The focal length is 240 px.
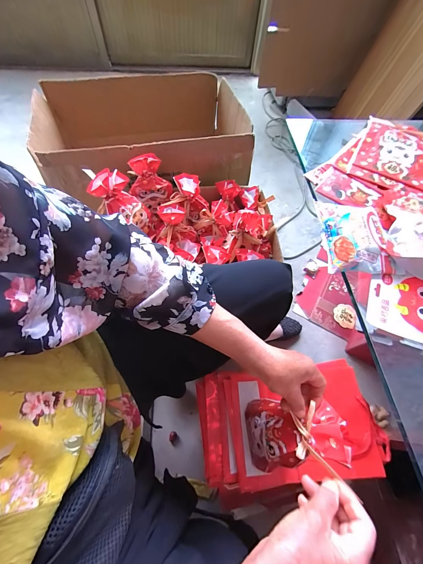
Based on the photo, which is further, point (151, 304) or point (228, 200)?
point (228, 200)

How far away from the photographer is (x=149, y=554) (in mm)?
268

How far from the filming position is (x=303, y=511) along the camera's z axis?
9.52 inches

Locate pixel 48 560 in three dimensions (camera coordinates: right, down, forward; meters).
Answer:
(-0.136, 0.232, 0.201)

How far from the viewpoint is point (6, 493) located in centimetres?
18.6

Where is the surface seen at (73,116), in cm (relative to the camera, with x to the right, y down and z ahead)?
(-47.6, -56.8, 82.9)

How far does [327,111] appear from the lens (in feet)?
4.757

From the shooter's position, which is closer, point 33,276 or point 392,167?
point 33,276

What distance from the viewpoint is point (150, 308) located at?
0.268m

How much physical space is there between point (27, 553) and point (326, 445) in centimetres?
31.8

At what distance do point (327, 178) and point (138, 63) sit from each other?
1806 mm

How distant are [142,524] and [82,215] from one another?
0.366m

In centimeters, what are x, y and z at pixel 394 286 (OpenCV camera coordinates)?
(26.7, 0.6, 35.2)

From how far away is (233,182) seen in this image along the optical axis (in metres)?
0.648

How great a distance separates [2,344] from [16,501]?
138mm

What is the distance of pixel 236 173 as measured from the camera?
0.700 m

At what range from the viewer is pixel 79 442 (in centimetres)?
25.4

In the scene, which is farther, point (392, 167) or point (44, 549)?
point (392, 167)

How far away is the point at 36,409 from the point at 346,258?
39.5cm

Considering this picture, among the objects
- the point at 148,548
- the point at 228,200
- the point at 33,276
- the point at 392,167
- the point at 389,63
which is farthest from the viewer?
the point at 389,63

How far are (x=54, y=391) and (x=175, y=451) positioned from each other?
537mm

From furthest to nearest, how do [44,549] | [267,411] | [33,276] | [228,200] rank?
[228,200] > [267,411] > [44,549] > [33,276]

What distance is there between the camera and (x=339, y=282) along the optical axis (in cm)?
90.3
